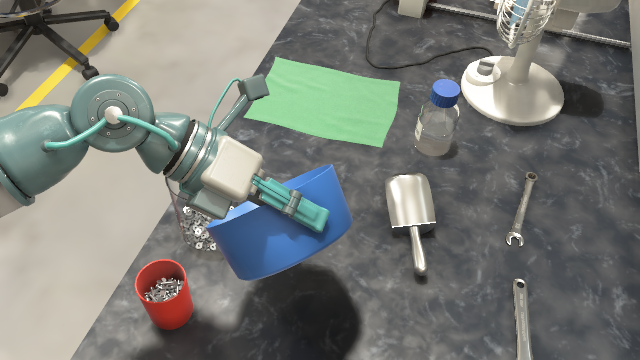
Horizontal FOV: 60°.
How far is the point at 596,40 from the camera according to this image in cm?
126.1

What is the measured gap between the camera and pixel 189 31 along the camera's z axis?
8.716 feet

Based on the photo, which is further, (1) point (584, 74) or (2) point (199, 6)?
(2) point (199, 6)

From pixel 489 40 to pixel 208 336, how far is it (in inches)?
36.01

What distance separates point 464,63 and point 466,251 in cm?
49.6

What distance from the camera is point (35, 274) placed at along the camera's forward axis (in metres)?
1.788

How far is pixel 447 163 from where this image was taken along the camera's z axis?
102.2 cm

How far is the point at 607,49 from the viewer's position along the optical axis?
1.264 m

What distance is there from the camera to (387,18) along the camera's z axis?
131.6 cm

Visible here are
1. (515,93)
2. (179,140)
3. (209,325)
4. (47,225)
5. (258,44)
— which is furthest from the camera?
(258,44)

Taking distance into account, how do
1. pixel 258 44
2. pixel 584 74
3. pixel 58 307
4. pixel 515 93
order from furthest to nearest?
pixel 258 44, pixel 58 307, pixel 584 74, pixel 515 93

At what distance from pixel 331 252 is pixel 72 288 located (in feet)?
3.975

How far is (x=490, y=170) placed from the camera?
3.327 ft

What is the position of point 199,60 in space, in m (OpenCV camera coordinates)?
(-0.552, -0.547, 2.517)

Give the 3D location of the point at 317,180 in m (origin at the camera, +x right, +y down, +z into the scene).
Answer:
(-0.003, 0.001, 0.607)

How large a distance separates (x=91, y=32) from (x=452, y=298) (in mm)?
2376

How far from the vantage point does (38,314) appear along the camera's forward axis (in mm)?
1699

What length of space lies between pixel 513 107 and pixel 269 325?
2.127 ft

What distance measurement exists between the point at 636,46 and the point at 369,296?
855mm

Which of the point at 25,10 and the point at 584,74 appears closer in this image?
the point at 584,74

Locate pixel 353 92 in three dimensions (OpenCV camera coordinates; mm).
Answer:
(69, -181, 1140)

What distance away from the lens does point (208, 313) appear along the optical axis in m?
0.815

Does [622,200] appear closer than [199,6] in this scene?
Yes
